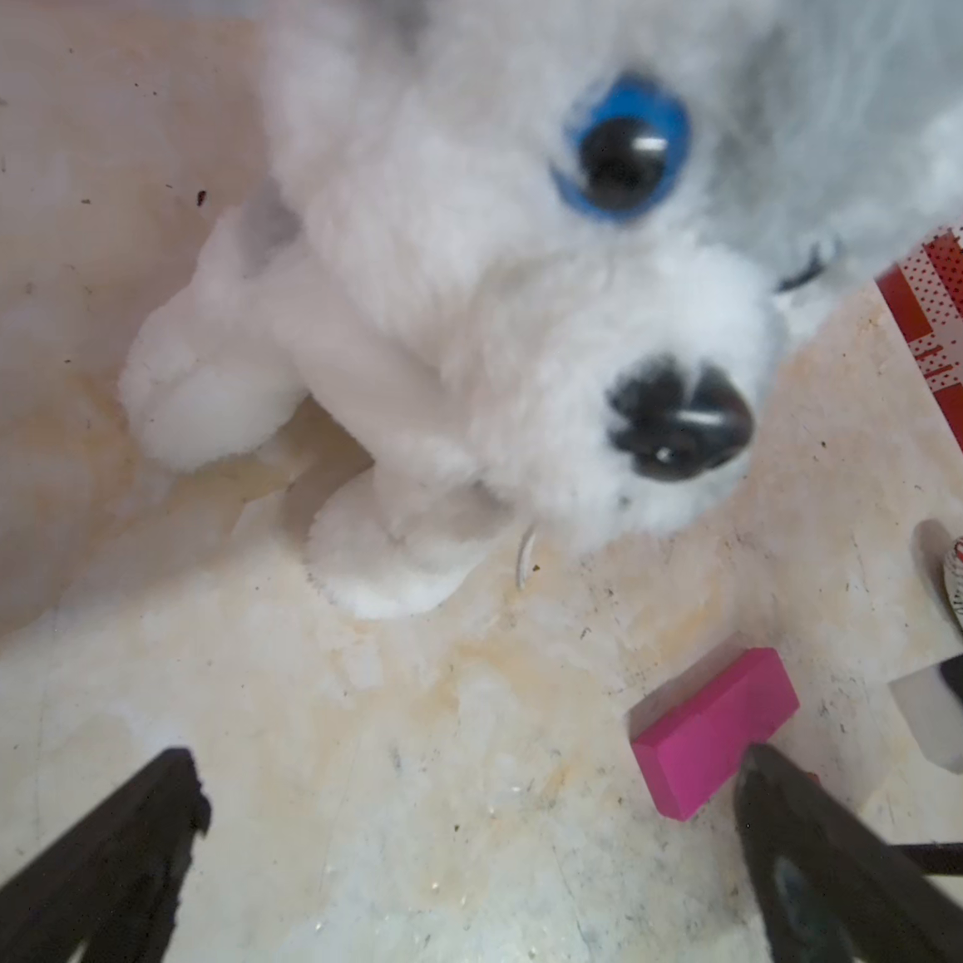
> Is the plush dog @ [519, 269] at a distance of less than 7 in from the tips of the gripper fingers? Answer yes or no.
Yes.
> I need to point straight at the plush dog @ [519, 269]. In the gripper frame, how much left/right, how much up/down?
Right 0.3 in, up 3.0 in.
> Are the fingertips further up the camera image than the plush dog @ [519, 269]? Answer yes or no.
No.
